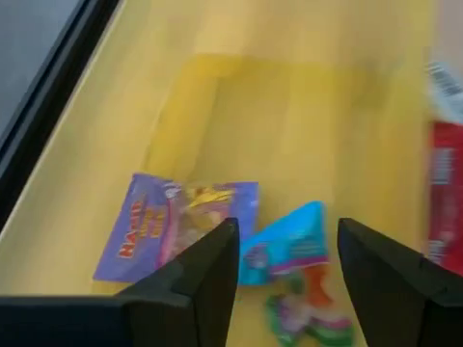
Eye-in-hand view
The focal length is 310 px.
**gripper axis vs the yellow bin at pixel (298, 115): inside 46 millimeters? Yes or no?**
yes

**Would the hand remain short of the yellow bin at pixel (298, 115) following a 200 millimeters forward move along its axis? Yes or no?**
no

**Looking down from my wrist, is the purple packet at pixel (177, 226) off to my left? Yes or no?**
yes

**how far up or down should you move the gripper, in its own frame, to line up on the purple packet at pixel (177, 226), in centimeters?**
3.8 down

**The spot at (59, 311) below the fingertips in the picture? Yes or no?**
yes

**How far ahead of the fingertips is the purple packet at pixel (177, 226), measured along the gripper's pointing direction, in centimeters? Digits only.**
7.1

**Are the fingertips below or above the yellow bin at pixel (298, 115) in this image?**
below

